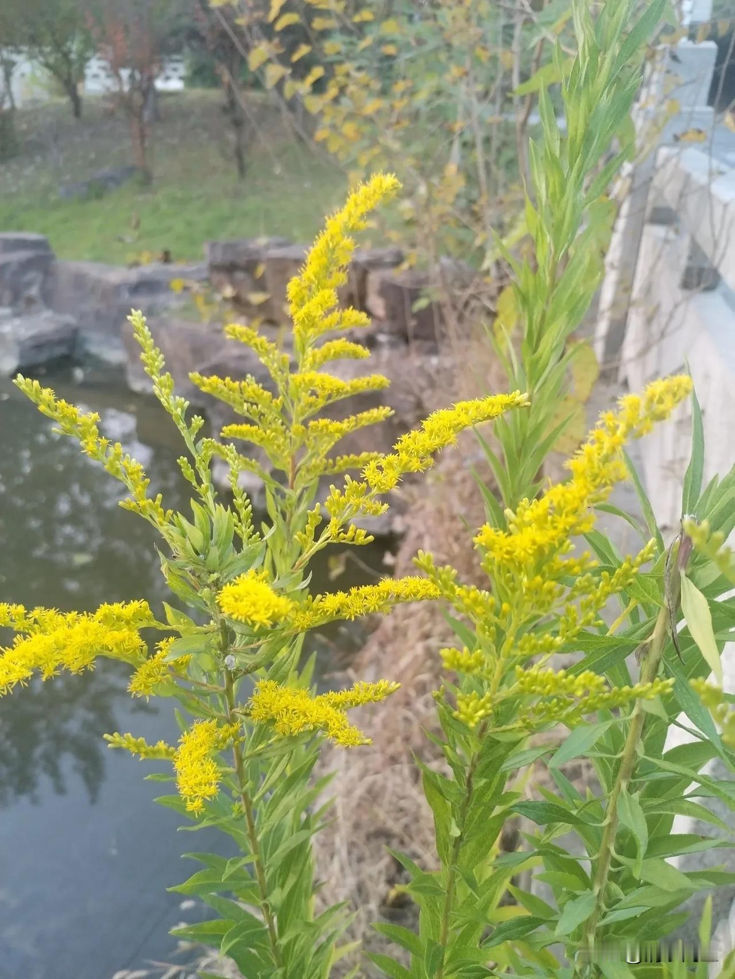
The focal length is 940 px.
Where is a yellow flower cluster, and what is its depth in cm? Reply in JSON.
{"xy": [583, 486], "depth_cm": 45.2}
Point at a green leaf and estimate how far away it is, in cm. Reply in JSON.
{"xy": [694, 462], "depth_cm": 56.1}
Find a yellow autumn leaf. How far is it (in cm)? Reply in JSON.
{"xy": [701, 625], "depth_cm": 45.1}
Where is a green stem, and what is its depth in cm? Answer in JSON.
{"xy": [626, 772], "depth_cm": 56.4}
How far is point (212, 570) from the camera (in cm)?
55.1
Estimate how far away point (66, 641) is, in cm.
53.1
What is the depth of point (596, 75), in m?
0.58
